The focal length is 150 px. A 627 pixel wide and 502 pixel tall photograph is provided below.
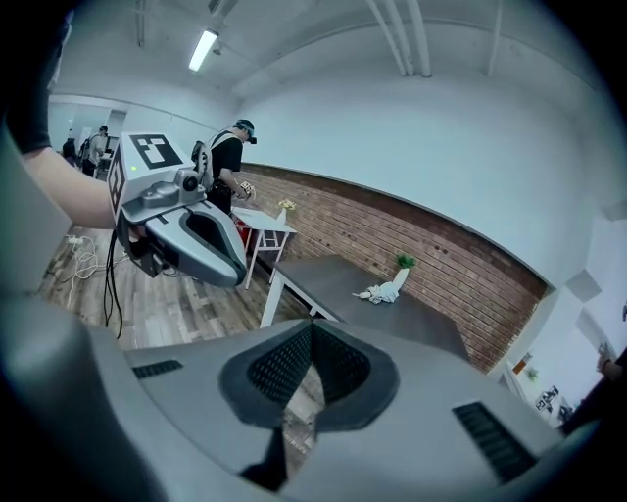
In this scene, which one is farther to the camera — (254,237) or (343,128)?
(254,237)

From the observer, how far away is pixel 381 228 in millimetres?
1194

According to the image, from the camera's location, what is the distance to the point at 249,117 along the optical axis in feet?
7.41

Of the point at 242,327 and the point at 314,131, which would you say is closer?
the point at 242,327

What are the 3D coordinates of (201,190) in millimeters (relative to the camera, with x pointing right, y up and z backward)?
(-143, 74, -156)

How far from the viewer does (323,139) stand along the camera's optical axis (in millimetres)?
1336

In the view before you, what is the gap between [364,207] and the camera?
50.05 inches

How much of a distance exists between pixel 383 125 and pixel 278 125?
1.50 meters

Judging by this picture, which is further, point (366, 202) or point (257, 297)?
point (257, 297)

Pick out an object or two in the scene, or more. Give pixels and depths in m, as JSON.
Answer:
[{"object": "umbrella", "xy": [380, 292], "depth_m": 0.767}]

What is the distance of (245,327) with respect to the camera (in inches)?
42.15

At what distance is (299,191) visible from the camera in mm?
1690

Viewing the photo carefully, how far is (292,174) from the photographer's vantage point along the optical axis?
1.75 m

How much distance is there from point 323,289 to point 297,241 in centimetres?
104.5

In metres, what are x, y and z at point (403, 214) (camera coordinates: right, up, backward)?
(0.733, 0.279, -1.089)

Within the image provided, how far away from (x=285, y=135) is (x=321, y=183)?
36.22 inches

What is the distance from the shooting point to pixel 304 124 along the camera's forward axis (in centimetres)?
147.7

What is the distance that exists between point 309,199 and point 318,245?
535mm
